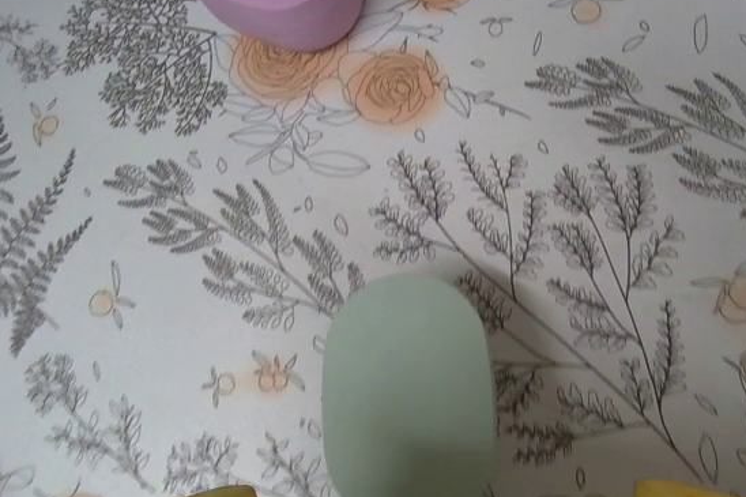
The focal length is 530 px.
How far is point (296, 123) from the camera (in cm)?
17.2
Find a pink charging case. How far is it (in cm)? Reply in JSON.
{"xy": [294, 14], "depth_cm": 15.6}
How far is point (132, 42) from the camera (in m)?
0.19
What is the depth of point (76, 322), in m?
0.17
